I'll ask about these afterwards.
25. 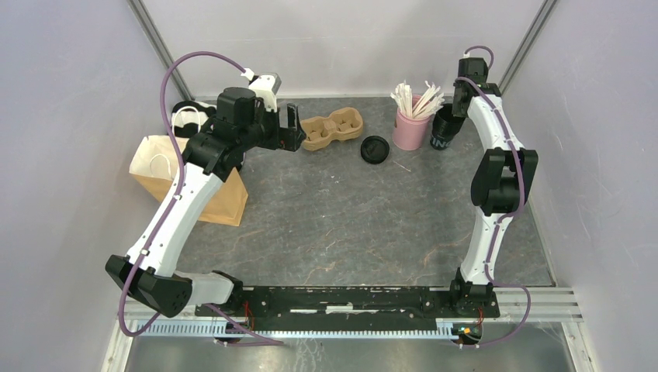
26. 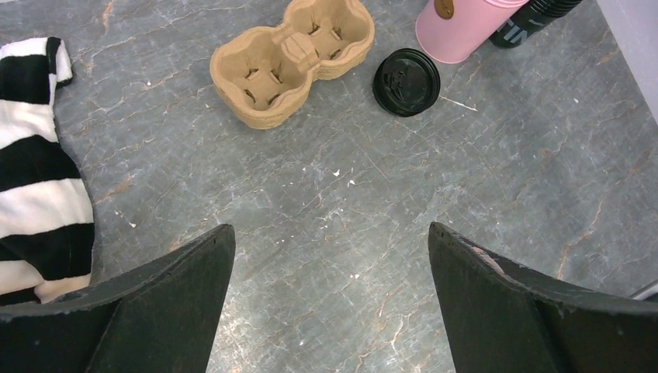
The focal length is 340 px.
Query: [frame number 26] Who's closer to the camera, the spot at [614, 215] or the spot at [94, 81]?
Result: spot at [94, 81]
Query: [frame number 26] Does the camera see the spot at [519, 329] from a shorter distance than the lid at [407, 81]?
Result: Yes
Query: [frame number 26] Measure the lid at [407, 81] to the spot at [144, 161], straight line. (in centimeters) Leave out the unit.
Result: 37.1
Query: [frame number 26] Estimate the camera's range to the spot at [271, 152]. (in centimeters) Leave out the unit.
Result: 45.9
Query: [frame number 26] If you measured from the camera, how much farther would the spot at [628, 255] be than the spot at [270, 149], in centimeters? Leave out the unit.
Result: 9.0
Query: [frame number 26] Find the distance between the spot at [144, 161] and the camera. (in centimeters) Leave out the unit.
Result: 42.5
